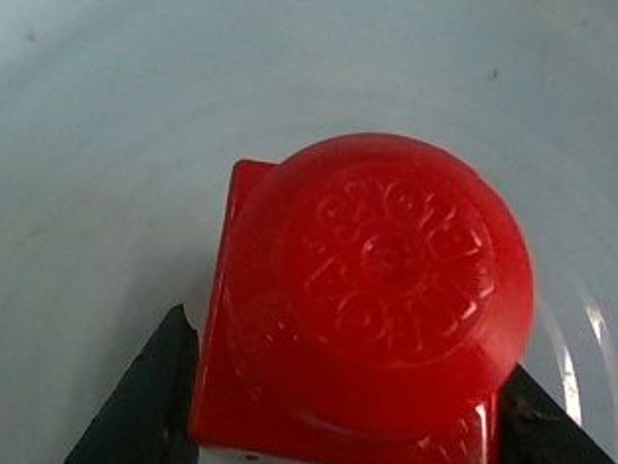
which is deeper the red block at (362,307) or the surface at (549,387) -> surface at (549,387)
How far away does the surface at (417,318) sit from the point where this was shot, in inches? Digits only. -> 2.8
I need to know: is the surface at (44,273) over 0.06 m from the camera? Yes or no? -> Yes
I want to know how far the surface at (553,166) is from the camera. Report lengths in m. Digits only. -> 0.133
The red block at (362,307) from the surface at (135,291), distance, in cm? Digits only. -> 6.0
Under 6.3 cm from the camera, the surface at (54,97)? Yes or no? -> No
